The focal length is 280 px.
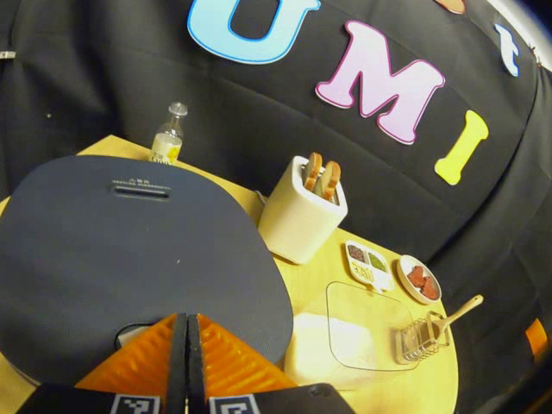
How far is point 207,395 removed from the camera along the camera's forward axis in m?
0.076

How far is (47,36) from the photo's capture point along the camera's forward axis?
1.450ft

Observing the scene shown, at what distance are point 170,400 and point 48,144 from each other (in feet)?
3.100

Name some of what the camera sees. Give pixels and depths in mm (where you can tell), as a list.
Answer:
- rice cooker (130, 248): 165 mm
- pale button (133, 333)

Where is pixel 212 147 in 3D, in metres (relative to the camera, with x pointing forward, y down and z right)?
(0.748, -0.190, -0.174)

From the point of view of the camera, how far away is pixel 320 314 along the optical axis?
17.24 inches

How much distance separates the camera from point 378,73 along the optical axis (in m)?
0.664

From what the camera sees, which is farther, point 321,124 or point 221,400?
point 321,124

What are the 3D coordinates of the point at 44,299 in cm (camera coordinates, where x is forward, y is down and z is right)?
(10.7, 6.4, -12.6)

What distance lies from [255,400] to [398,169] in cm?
89.0

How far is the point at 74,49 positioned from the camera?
0.506 meters

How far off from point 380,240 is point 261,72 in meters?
0.759

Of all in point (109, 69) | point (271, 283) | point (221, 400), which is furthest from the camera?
point (109, 69)

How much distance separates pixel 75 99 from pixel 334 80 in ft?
2.458

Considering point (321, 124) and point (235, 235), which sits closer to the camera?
point (235, 235)

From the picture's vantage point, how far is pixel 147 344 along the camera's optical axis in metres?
0.105

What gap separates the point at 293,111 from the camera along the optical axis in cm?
71.3

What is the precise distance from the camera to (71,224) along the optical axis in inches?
5.90
